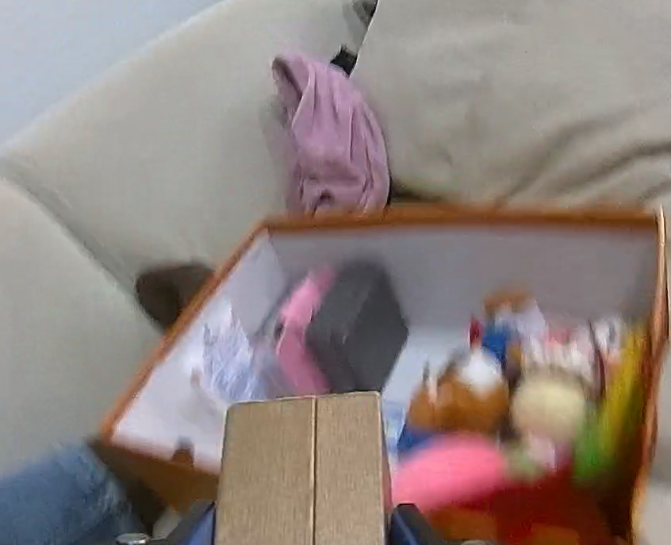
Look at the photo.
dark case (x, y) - (357, 337)
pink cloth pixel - (333, 135)
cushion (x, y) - (555, 47)
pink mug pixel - No pink mug in view
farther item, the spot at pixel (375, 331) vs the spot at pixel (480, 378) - The spot at pixel (375, 331)
